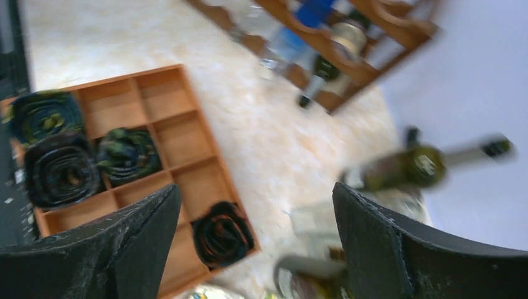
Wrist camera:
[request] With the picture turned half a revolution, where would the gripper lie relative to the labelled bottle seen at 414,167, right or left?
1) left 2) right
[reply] 2)
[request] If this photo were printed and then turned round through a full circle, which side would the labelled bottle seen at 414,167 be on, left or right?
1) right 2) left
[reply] 1)
